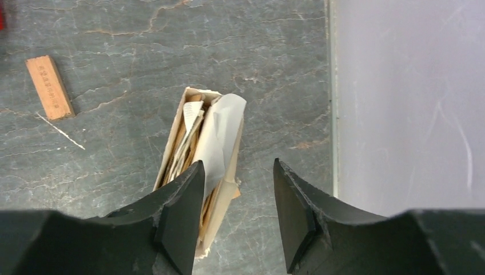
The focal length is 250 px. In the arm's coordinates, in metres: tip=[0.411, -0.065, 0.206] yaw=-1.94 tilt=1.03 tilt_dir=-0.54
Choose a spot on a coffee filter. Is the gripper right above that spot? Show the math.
Coffee filter: pixel (220, 138)
Spot straight below the gripper: (221, 166)
Gap right in the picture ≈ -0.001 m
Gap up in the picture ≈ 0.022 m
Picture right, in the arm's axes = (cos(yaw), sin(yaw)) = (cos(-1.94), sin(-1.94)) = (-0.361, -0.933)
Picture up, in the arm's axes = (-sin(yaw), cos(yaw)) = (0.933, -0.361)
Move = gap right * picture right + gap up * picture up = -0.001 * (-0.361, -0.933) + 0.022 * (0.933, -0.361) = (0.021, -0.007) m
New position = tip + move = (0.411, -0.065) + (0.021, -0.007) = (0.432, -0.072) m
Distance to move = sqrt(0.021^2 + (-0.007)^2) = 0.022 m
Lined up (within 0.02 m)? 0.022 >= 0.02, so no
